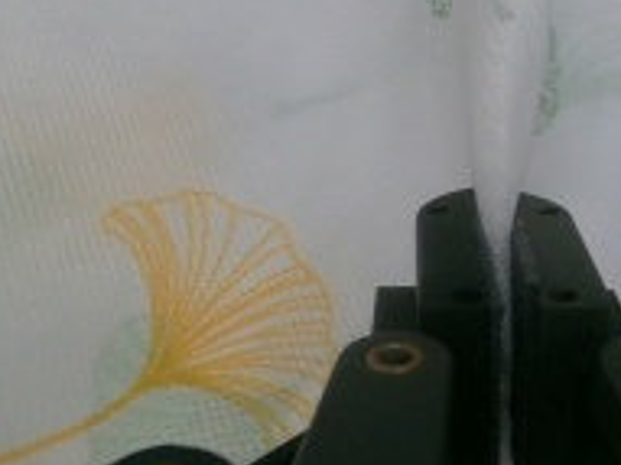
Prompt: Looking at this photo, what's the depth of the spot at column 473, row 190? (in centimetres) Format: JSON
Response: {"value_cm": 11.7}

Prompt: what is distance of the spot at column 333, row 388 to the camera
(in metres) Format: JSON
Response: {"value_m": 0.074}

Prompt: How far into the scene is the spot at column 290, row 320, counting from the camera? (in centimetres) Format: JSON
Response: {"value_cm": 12.2}

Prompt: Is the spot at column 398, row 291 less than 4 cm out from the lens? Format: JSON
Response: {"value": false}

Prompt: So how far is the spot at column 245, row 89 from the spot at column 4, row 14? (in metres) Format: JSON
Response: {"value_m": 0.055}

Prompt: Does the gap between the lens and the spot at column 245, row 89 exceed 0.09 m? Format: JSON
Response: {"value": true}

